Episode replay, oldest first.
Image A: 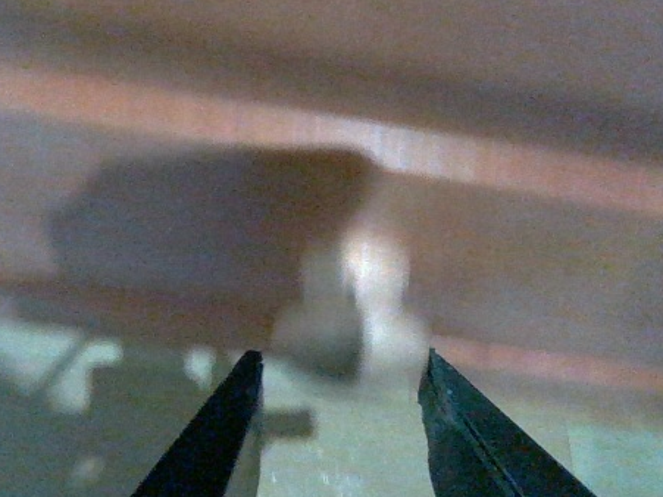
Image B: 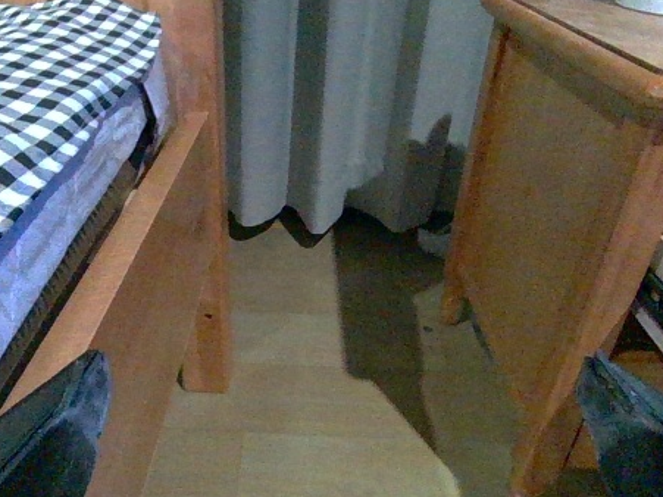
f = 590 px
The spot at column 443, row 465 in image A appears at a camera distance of 9.1 cm.
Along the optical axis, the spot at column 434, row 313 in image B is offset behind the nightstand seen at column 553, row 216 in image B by 41.3 cm.
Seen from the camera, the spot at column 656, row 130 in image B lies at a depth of 40.9 cm.
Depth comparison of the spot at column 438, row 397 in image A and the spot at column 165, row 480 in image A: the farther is the spot at column 438, row 397 in image A.
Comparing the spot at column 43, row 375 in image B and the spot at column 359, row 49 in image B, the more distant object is the spot at column 359, row 49 in image B.
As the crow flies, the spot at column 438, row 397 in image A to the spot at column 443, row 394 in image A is 0.2 cm.
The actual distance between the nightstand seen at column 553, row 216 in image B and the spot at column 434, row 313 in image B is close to 43.6 cm.
